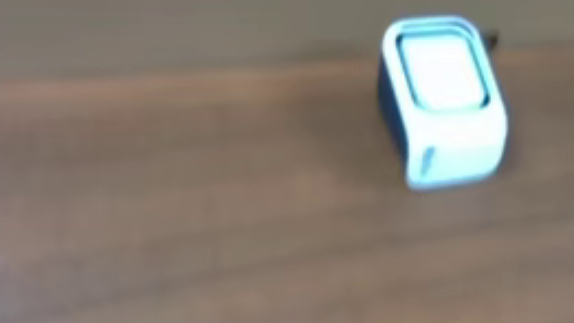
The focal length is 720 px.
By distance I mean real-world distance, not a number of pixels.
Any idea how far the spot at pixel (93, 273) is from the spot at pixel (38, 176)? Roughly is fine. Don't use digits.
Ten centimetres

Tell me the distance from the camera to the spot at pixel (229, 231). Roughly is fine. Don't use digits.
Fifty-seven centimetres

What's the depth to the spot at pixel (38, 176)? Roughly is fine. Don't use digits.
Sixty centimetres

